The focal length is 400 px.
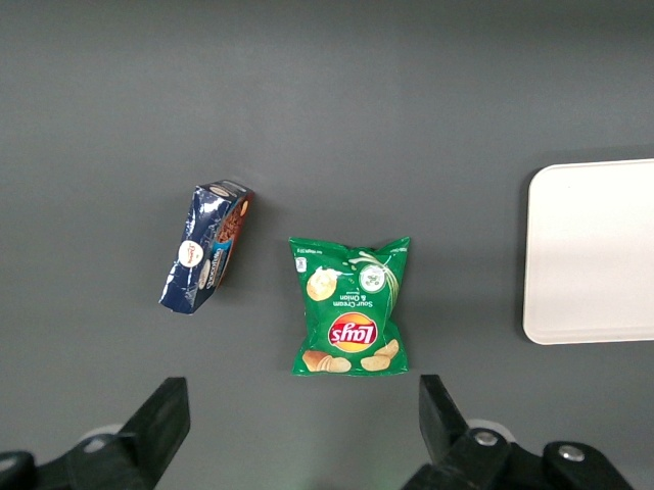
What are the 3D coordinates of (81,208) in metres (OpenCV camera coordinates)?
(-0.346, -0.058, 0.548)

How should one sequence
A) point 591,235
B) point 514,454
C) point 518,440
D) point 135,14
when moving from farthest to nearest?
point 518,440, point 591,235, point 135,14, point 514,454

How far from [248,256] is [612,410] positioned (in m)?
0.608

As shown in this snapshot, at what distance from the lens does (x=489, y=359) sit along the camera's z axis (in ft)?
1.958

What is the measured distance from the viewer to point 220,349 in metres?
0.594

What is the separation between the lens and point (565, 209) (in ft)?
1.779

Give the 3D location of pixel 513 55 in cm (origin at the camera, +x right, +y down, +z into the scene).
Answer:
(23.6, -25.1, 50.7)

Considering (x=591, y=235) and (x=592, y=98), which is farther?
(x=591, y=235)

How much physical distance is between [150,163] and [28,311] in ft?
0.959

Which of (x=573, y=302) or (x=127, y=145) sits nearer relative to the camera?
(x=127, y=145)

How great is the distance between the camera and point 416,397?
0.620 metres

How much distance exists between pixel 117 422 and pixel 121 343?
0.479 ft

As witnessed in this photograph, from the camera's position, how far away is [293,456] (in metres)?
0.632

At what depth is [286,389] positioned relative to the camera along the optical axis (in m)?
0.609

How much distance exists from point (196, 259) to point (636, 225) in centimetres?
58.8

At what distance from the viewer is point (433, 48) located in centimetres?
50.5

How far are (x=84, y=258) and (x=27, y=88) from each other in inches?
9.19

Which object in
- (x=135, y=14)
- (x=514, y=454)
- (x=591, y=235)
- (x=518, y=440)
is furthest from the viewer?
(x=518, y=440)

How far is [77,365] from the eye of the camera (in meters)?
0.598

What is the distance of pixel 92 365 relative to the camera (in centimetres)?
59.8

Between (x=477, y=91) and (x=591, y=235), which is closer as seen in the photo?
(x=477, y=91)

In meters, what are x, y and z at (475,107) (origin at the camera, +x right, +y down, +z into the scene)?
(0.192, -0.188, 0.520)

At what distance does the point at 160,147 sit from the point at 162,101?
0.059 m
